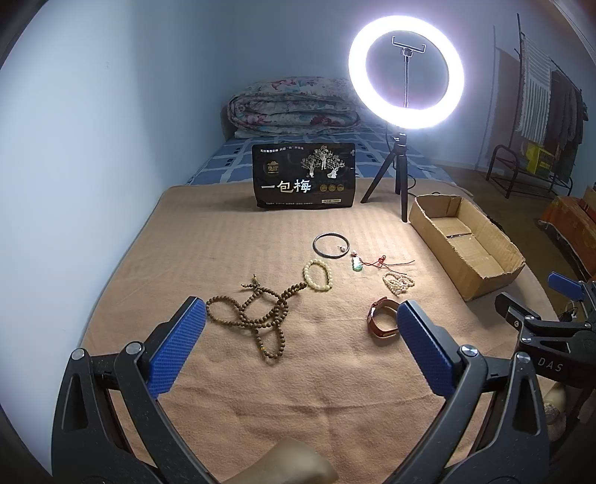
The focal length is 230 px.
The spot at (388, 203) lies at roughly fifty-six centimetres from the camera.
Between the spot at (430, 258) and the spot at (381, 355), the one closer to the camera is the spot at (381, 355).
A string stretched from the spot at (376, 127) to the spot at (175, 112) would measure one hundred twenty-five centimetres.
